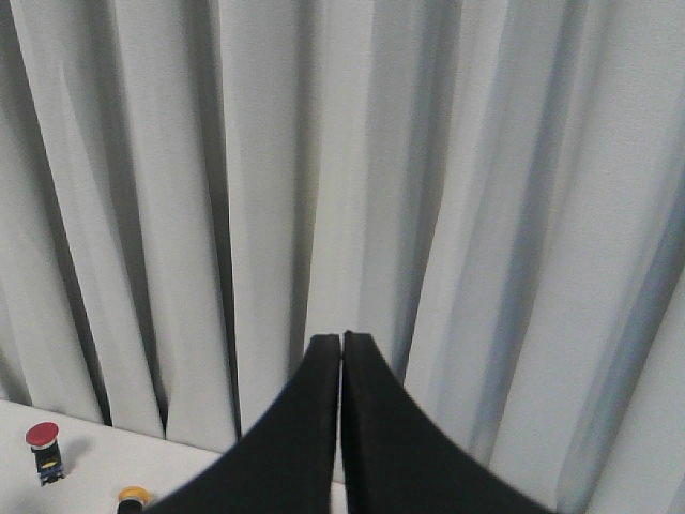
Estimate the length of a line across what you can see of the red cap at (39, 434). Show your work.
Physical size ≈ 3.9 cm
Edge pixels: (26, 434), (57, 434)
Size in the image = 57 - 26 = 31 px
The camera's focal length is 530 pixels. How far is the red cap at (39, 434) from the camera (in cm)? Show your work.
Depth = focal length * physical size / size in the image = 530 * 3.9 / 31 = 66.7 cm
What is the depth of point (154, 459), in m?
0.752
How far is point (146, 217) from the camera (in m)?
0.618
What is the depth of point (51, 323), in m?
0.724
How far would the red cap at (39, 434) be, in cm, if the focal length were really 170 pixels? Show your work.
Depth = focal length * physical size / size in the image = 170 * 3.9 / 31 = 21.4 cm
